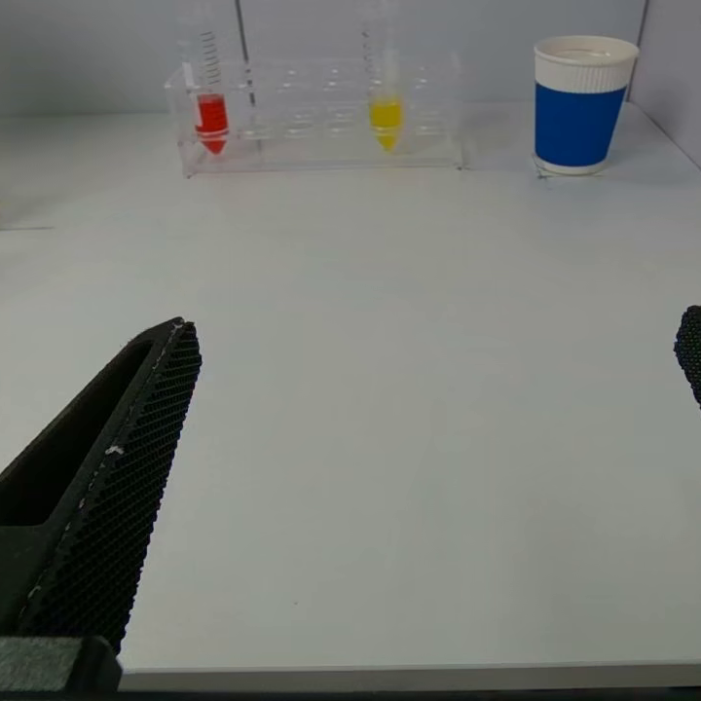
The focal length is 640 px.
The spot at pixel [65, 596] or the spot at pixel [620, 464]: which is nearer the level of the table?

The spot at pixel [620, 464].

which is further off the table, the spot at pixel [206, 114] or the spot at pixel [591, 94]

The spot at pixel [591, 94].

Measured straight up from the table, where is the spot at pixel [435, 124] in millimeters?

30 millimeters.

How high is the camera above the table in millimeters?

213 millimeters.

